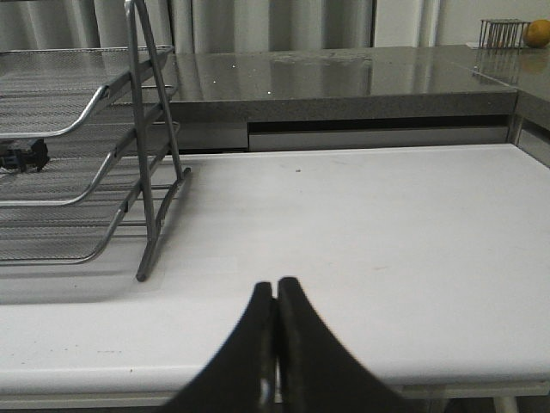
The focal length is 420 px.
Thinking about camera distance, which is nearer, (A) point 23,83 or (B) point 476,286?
(B) point 476,286

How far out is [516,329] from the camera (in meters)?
0.361

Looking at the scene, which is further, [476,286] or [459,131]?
[459,131]

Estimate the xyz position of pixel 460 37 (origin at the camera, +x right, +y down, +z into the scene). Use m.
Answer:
(0.502, -0.425, 1.142)

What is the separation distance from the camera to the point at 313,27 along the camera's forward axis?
117.4 centimetres

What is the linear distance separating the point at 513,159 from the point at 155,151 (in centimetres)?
56.6

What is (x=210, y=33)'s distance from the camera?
118.6 centimetres

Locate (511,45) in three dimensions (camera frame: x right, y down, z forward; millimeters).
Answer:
(648, -409, 1156)

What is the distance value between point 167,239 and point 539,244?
1.392 feet

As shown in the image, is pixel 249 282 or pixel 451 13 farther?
pixel 451 13

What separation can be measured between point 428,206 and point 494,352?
0.823 feet

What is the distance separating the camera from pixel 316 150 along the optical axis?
76.6cm

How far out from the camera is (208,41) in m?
1.194

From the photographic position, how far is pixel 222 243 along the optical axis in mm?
499

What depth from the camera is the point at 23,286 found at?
43.8 centimetres

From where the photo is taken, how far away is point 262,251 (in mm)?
479

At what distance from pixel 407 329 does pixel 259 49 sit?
1001 mm
